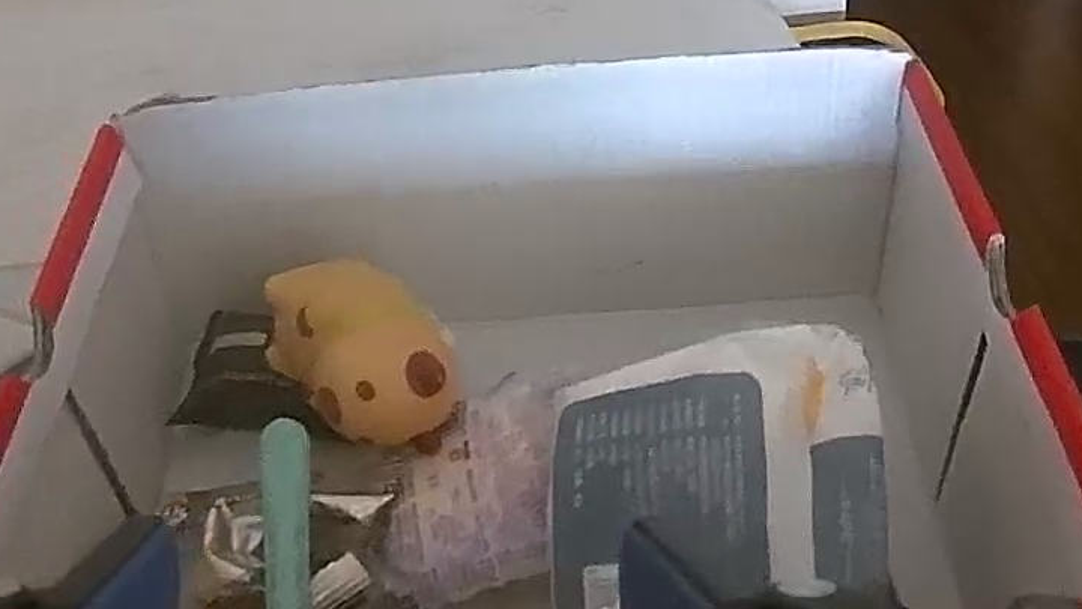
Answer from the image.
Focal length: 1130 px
Input: Is the red-and-white cardboard box or is the teal pen-shaped stick the farther one from the camera?
Output: red-and-white cardboard box
Input: Where along the depth axis is the plastic package, counting from the camera? In inches, please. A rough figure will do. Leave out the unit.
Output: 11
Input: Width across the yellow spotted animal toy, please. In inches, please. A rough figure will do. Leave out the unit.
Output: 2
Input: distance camera the yellow spotted animal toy
In inches, please. A rough figure will do. Leave out the unit.
Output: 13
